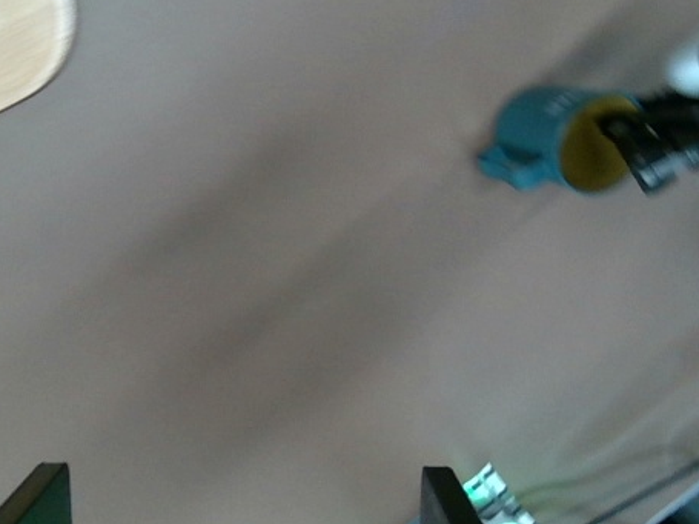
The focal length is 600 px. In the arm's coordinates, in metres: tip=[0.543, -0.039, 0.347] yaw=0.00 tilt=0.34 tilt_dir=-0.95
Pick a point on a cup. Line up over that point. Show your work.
Cup: pixel (550, 142)
Going straight down, the gripper lands at: (184, 180)
Error right in the image ~ 0.273 m
Error up in the image ~ 0.030 m
Image right, in the arm's axes = (cos(yaw), sin(yaw)) = (cos(0.00), sin(0.00)) = (1.000, 0.000)
Image up, in the arm's axes = (-sin(yaw), cos(yaw)) = (0.000, 1.000)
Move = error right * image right + error up * image up = 0.273 * (1.000, 0.000) + 0.030 * (0.000, 1.000) = (0.273, 0.030) m
Target = tip + move = (0.543, -0.039) + (0.273, 0.030) = (0.816, -0.009) m
Distance to move = sqrt(0.273**2 + 0.030**2) = 0.275 m
Lined up before the move (within 0.02 m)? 0.275 >= 0.02, so no
